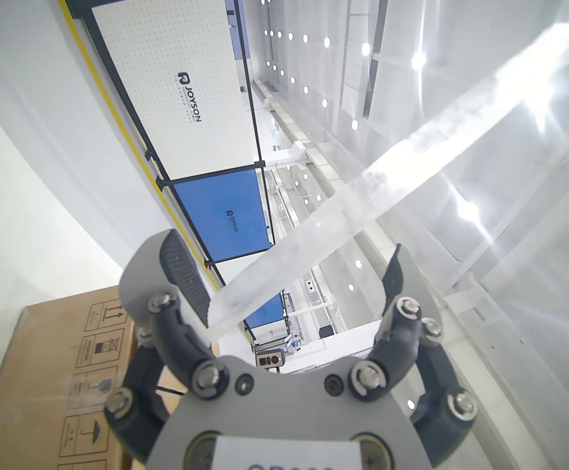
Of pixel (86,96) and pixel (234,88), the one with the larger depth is pixel (234,88).
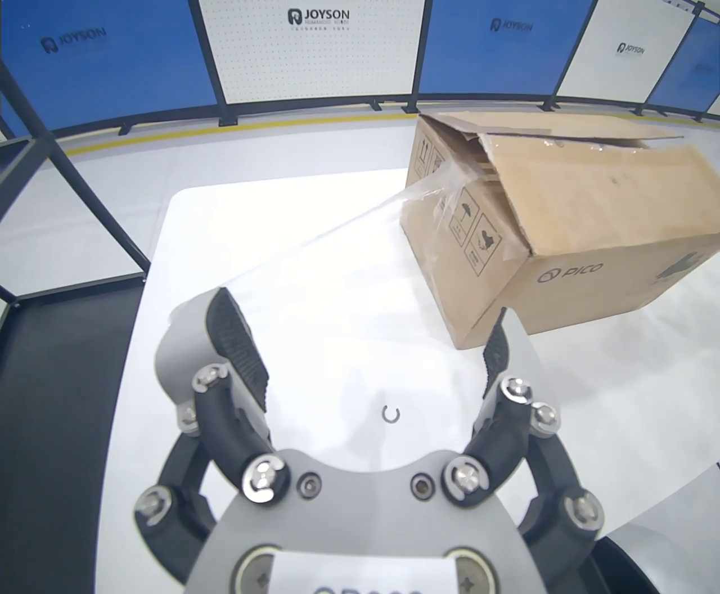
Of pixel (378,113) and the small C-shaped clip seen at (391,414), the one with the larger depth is pixel (378,113).
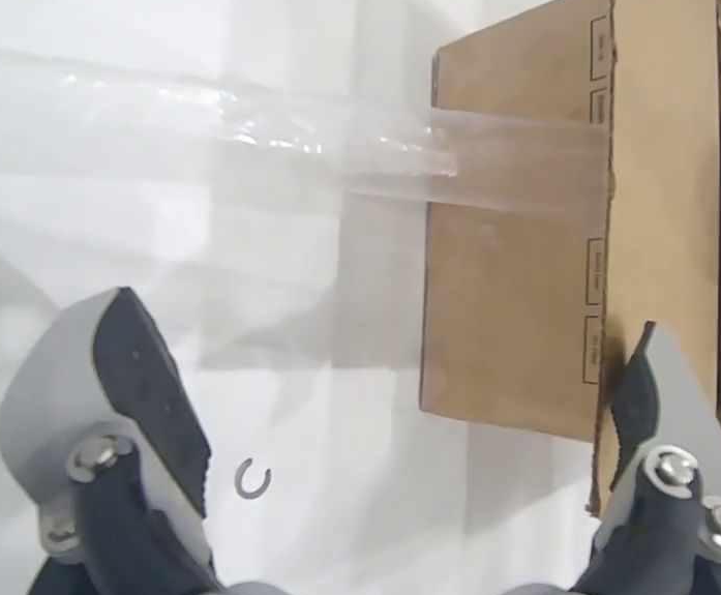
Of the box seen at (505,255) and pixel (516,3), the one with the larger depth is pixel (516,3).
